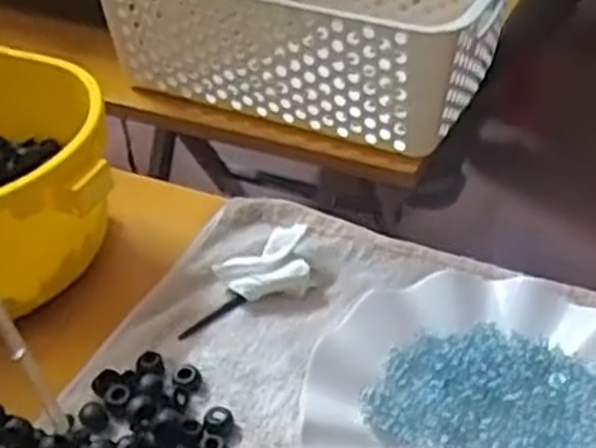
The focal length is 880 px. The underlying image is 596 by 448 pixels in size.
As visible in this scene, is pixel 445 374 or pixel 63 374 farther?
pixel 63 374

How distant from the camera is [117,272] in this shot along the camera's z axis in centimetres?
56.3

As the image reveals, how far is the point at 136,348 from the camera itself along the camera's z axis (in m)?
0.493

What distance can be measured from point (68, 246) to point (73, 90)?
10.8cm

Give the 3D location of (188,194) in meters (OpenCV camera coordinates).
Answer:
(-0.078, -0.021, 0.631)

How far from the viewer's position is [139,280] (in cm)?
56.6

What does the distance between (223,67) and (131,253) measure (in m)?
0.172

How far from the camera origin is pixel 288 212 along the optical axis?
0.586 m

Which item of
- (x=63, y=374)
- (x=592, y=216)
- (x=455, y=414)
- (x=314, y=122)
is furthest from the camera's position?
(x=592, y=216)

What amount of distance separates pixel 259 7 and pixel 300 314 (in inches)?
8.70

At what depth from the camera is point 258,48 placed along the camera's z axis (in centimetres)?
63.2

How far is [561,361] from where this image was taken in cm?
46.4

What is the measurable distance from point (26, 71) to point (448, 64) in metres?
0.275

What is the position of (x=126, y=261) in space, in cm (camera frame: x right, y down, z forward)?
(-10.9, 2.4, 56.5)

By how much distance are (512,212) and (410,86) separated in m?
0.862

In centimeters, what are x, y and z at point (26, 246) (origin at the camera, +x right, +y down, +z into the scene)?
(-14.4, 1.2, 47.1)

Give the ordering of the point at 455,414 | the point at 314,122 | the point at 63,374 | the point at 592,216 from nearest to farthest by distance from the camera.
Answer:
the point at 455,414 → the point at 63,374 → the point at 314,122 → the point at 592,216

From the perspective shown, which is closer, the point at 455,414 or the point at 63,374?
the point at 455,414

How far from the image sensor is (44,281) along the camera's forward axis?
50.3 cm

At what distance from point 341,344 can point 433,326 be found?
5.6 cm

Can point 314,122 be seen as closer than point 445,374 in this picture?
No

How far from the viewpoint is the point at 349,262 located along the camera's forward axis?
55.0 cm

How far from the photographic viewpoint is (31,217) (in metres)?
0.462
